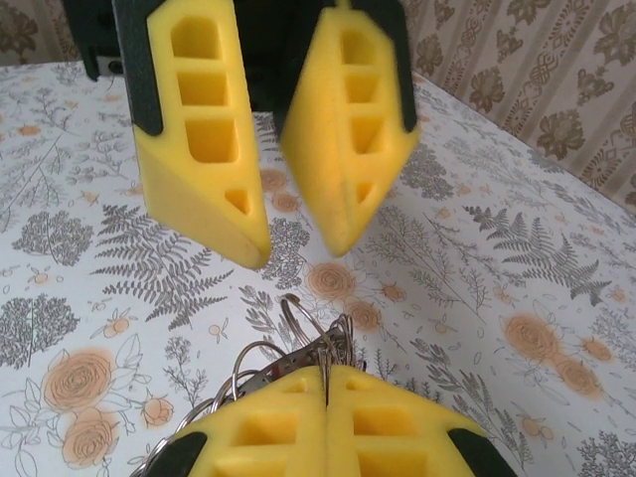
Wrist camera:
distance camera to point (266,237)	0.088 metres
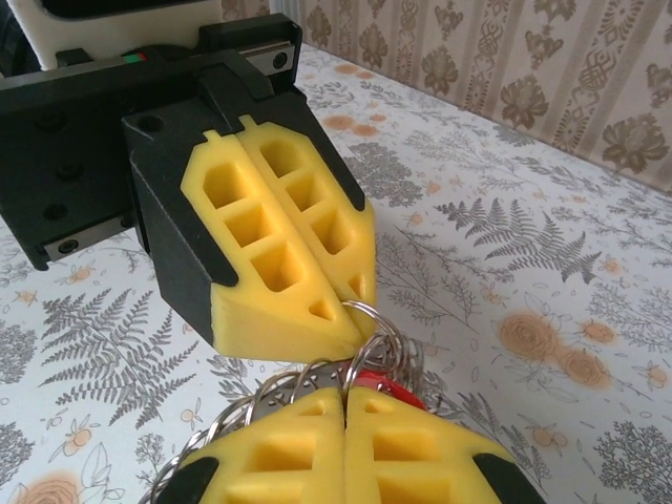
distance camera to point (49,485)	0.246 metres
